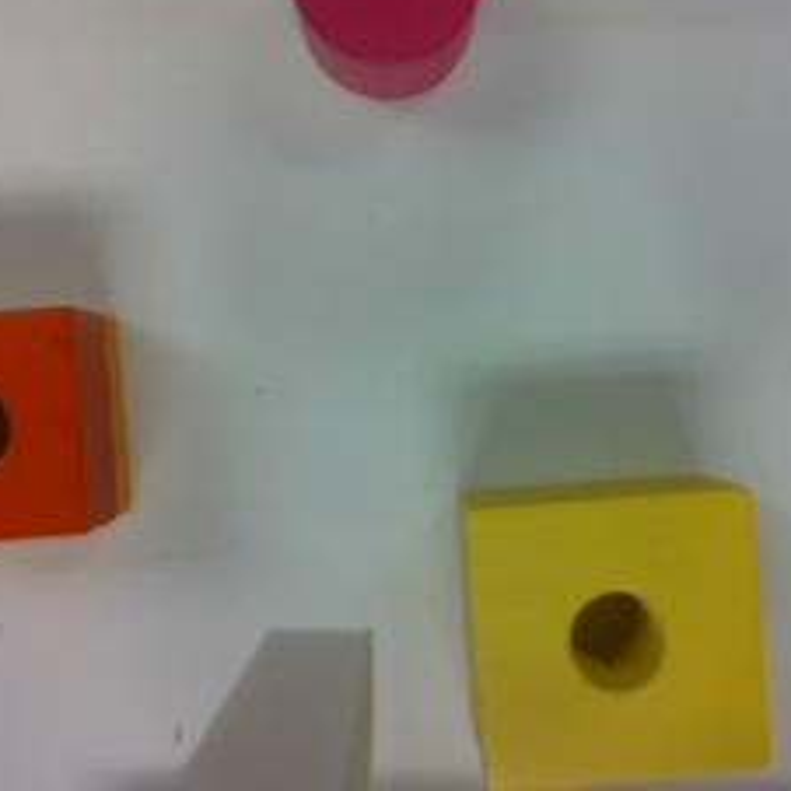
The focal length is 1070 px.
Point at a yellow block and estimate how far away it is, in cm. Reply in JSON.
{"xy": [617, 631], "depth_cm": 20.5}
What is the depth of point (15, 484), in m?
0.185
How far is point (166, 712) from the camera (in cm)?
21.5
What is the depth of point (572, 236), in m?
0.217
